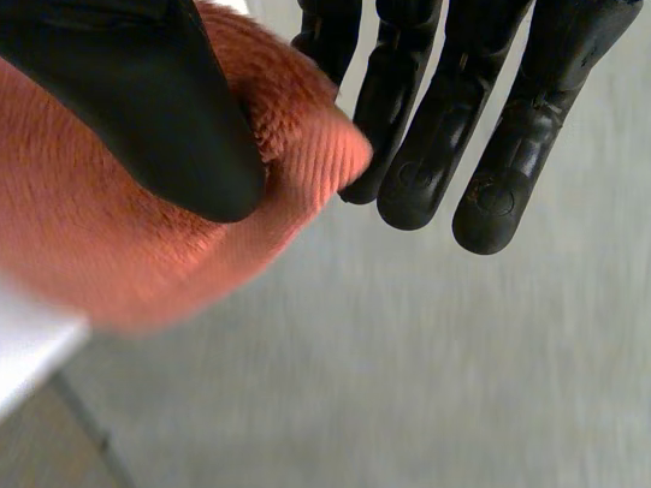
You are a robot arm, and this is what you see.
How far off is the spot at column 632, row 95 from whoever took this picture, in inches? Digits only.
21
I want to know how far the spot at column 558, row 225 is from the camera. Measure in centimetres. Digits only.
61
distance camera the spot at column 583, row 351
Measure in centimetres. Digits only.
68
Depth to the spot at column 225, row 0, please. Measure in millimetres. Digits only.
518
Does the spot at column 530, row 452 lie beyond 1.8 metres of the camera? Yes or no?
No.
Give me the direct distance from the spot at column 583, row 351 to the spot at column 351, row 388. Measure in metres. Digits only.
0.37
